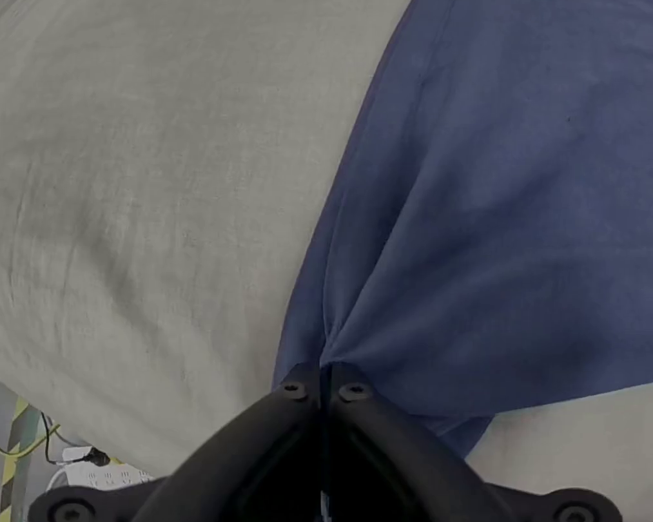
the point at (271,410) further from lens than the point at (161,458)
no
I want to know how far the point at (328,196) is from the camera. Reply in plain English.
139 millimetres or so.
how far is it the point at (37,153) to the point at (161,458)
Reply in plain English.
Approximately 188 millimetres.
